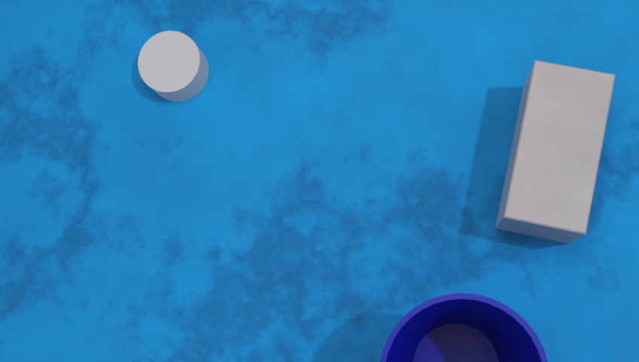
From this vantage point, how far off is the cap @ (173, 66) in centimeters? Around 57.4 centimetres.
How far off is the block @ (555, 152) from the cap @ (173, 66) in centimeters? Around 24.9 centimetres.
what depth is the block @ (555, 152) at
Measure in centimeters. Around 50.0 centimetres.
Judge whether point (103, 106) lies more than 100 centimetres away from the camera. No.
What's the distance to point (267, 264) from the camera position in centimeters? Around 57.1 centimetres.
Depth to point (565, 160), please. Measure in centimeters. Around 49.9 centimetres.
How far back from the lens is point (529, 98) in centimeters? Around 50.6 centimetres.
